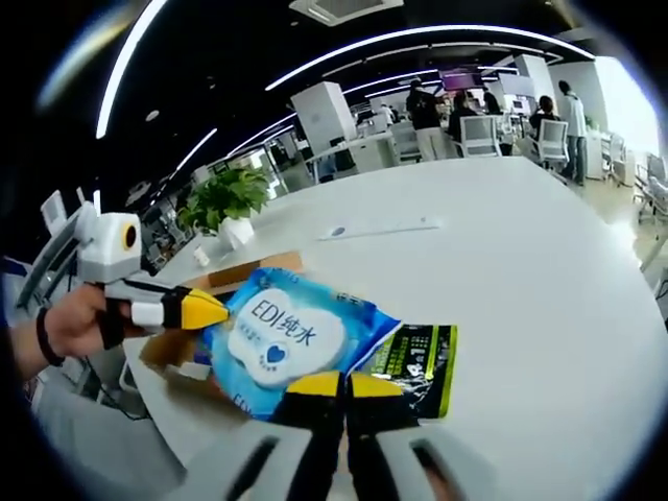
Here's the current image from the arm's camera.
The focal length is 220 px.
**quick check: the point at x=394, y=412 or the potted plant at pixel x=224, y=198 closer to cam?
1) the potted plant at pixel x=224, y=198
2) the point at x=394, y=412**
2

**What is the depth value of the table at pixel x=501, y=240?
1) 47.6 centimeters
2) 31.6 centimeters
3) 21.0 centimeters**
2

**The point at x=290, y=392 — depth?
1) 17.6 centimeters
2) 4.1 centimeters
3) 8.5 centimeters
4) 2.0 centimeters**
3

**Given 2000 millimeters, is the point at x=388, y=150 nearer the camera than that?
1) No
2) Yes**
1

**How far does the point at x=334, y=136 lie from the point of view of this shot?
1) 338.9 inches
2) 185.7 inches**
2

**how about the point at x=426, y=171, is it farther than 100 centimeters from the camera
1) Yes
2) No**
2

